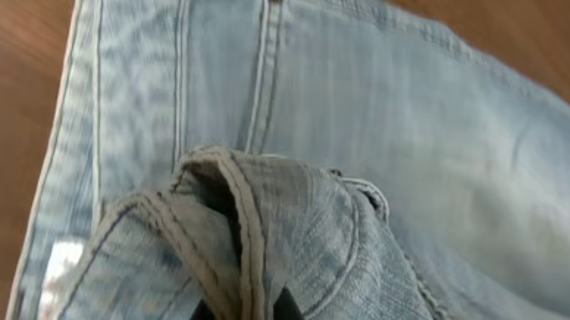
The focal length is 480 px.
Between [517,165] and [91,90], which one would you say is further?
[517,165]

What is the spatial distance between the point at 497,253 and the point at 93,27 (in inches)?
12.73

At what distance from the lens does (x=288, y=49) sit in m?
0.259

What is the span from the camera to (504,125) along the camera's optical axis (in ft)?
1.212

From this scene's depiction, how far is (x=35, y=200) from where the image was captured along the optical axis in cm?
19.2

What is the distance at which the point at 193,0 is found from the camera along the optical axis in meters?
0.228

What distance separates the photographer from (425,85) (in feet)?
1.051

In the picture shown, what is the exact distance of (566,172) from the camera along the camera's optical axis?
1.378ft

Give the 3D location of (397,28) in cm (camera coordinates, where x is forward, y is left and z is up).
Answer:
(30.4, -7.0, 8.3)

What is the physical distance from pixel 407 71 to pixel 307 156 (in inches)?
3.77

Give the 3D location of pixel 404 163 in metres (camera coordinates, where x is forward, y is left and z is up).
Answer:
(0.312, -0.076, -0.002)

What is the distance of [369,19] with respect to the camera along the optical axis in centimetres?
29.1

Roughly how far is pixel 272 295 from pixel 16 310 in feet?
0.509

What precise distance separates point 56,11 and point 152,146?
2.79 inches

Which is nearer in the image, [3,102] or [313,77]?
[3,102]

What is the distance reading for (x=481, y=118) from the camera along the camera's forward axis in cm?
35.3

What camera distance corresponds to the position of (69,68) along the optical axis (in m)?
0.198

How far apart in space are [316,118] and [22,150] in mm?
152

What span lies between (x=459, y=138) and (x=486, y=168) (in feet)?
0.123

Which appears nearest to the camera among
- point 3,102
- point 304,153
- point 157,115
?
point 3,102

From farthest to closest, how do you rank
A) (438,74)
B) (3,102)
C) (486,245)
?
1. (486,245)
2. (438,74)
3. (3,102)

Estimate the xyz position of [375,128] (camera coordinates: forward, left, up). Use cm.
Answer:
(29.7, -5.5, 2.0)

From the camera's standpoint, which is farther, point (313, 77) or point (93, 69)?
point (313, 77)
